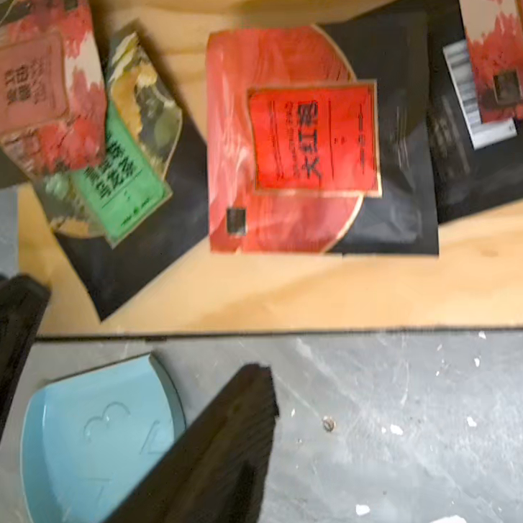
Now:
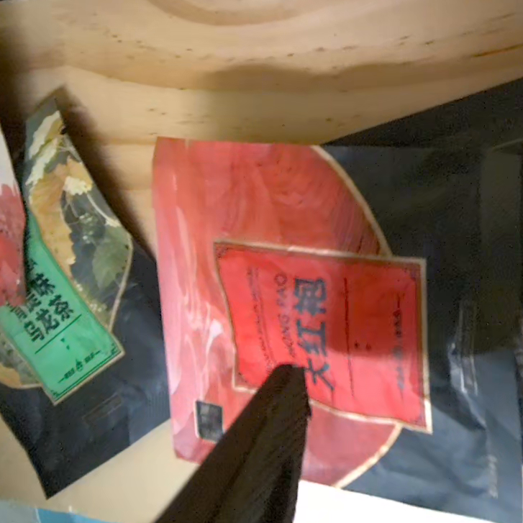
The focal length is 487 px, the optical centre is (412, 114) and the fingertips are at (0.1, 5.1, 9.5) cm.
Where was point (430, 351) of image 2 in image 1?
[380, 139]
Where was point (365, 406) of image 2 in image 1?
[341, 184]
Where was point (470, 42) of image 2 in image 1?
out of view
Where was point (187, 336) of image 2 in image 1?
[223, 162]
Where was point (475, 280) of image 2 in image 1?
[405, 91]
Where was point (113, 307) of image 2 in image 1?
[167, 160]
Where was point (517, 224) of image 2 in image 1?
[426, 57]
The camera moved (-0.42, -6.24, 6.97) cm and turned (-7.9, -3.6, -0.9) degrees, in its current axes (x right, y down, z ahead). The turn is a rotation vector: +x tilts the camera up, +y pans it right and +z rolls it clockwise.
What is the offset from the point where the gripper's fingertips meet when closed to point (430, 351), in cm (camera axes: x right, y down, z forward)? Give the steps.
Same point in image 1: (380, 139)
Lens distortion: small
With the camera's turn undone = (380, 139) rotated by (7.9, 3.6, 0.9) degrees = (411, 71)
Disparity in y = 71 - 351 = -280 px
Pixels from centre = 71 - 114 = -43 px
Depth = (focal length * move down - pixels from centre * move ahead) / disparity = (487 * (-6.24) - (-43) * 6.97) / (-280) = (-3038.88 - (-299.71)) / (-280) = -2739.17 / (-280) = 9.8 cm
Right of the camera ~ 0.4 cm
Down from the camera ~ 4.5 cm
From the fingertips = (right, down, depth) - fingertips = (0.4, 4.5, 9.8) - (0.1, 5.1, 9.5) = (0.3, -0.6, 0.3) cm
Is that point where the fingertips would close? maybe
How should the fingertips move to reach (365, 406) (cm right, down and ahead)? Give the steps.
Same point in image 1: (341, 184)
Lens distortion: small
With the camera's turn undone = (341, 184) rotated by (7.9, 3.6, 0.9) degrees = (372, 115)
Disparity in y = 115 - 406 = -291 px
Pixels from centre = 115 - 114 = 1 px
Depth = (focal length * move down - pixels from centre * move ahead) / disparity = (487 * (-6.24) - 1 * 6.97) / (-291) = (-3038.88 - 6.97) / (-291) = -3045.85 / (-291) = 10.5 cm
Right of the camera ~ -1.0 cm
Down from the camera ~ 5.9 cm
From the fingertips = (right, down, depth) - fingertips = (-1.0, 5.9, 10.5) - (0.1, 5.1, 9.5) = (-1.1, 0.8, 1.0) cm
Is that point where the fingertips would close? maybe
